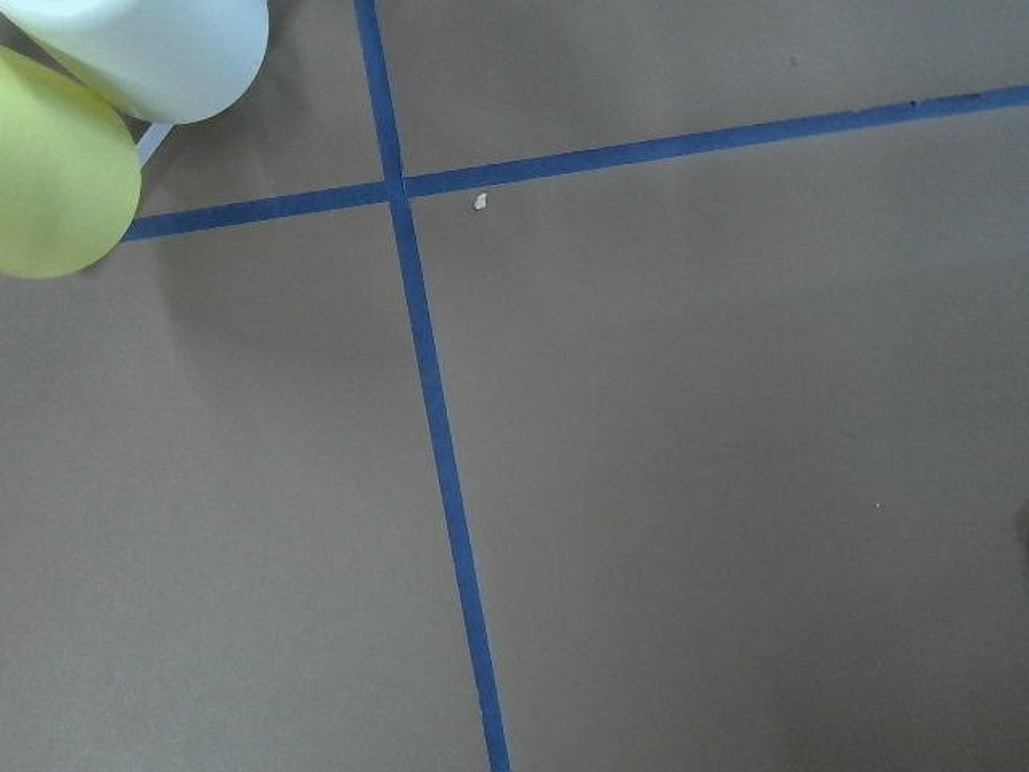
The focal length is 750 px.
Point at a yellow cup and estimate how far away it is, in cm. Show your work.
Location: (69, 161)
Opposite edges: (70, 81), (70, 272)
Span in pixels = 272 − 81 = 191 px
True span ≈ 6.5 cm
Depth = focal length × true span / span in pixels = 750 × 6.5 / 191 = 25.5 cm
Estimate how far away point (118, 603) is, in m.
0.364
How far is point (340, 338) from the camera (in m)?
0.366
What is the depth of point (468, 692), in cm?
38.1
